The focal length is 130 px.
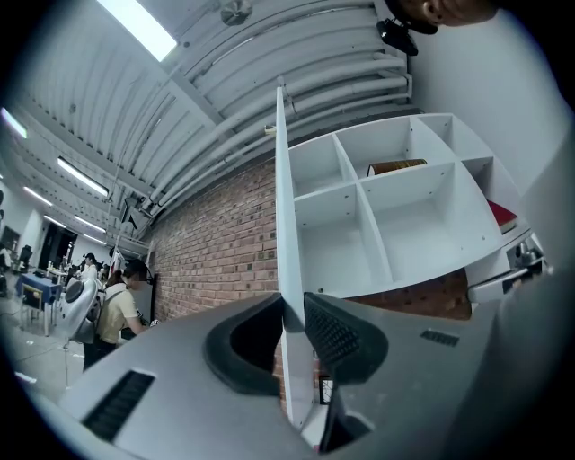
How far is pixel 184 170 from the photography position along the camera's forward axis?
1.56 metres

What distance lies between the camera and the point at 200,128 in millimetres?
1182

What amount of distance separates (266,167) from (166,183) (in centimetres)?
143.3

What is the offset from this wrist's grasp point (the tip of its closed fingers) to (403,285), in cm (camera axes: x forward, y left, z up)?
(14.0, -25.8, -7.9)

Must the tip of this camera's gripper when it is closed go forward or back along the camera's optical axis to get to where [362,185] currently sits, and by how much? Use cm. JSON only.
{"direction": "forward", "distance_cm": 29.3}

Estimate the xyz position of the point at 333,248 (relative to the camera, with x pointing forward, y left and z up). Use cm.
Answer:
(58.3, -19.2, -8.7)

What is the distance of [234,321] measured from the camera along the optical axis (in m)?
0.06

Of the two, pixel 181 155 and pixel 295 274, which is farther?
pixel 181 155

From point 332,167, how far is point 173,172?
5.711 ft

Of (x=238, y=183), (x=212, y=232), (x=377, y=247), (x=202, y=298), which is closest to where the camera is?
(x=377, y=247)

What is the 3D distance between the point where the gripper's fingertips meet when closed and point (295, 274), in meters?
0.01

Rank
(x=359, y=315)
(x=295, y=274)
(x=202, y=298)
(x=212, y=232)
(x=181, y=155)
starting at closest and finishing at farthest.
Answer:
(x=359, y=315)
(x=295, y=274)
(x=202, y=298)
(x=212, y=232)
(x=181, y=155)

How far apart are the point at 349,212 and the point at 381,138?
1.390 ft

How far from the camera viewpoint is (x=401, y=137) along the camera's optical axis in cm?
49.7

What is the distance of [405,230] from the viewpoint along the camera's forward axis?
0.48m

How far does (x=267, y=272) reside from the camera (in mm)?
753

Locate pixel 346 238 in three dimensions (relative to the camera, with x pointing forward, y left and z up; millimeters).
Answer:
(575, -247, -43)

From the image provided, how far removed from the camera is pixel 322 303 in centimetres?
9.0

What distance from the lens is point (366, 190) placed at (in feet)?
1.38

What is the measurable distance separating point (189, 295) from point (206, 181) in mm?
1358

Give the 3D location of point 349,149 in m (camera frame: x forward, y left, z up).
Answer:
(0.592, -0.297, 0.398)

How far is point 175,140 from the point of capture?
1220mm

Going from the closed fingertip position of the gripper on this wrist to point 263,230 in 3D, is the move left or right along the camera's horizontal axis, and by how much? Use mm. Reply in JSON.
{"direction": "left", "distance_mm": 184}

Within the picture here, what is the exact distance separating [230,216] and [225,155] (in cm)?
71.5

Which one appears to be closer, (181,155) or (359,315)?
(359,315)

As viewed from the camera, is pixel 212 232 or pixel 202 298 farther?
pixel 212 232

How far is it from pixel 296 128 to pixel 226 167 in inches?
35.58
